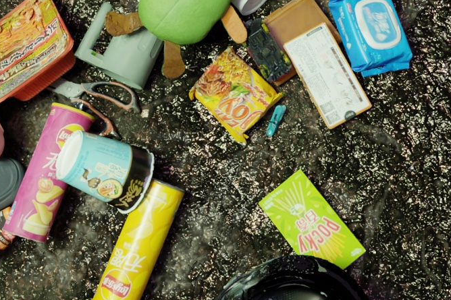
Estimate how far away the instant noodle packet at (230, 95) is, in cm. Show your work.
Edge pixels: (206, 68), (261, 118)
Real span ≈ 11.9 cm
Span in pixels = √((261 - 206)² + (118 - 68)²) = 74 px
Focal length ≈ 620 px
Depth = focal length · real span / span in pixels = 620 · 11.9 / 74 = 99.7 cm
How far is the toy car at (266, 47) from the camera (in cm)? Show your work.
Edge pixels: (245, 22), (285, 80)
Real span ≈ 11.2 cm
Span in pixels = √((285 - 245)² + (80 - 22)²) = 70 px
Depth = focal length · real span / span in pixels = 620 · 11.2 / 70 = 99.2 cm
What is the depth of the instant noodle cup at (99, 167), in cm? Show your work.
Edge pixels: (63, 145), (147, 189)
Real span ≈ 14.5 cm
Span in pixels = √((147 - 63)² + (189 - 145)²) = 95 px
Depth = focal length · real span / span in pixels = 620 · 14.5 / 95 = 94.6 cm
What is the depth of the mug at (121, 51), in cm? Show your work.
Edge pixels: (88, 29), (153, 65)
Real span ≈ 12.2 cm
Span in pixels = √((153 - 88)² + (65 - 29)²) = 74 px
Depth = focal length · real span / span in pixels = 620 · 12.2 / 74 = 102.2 cm
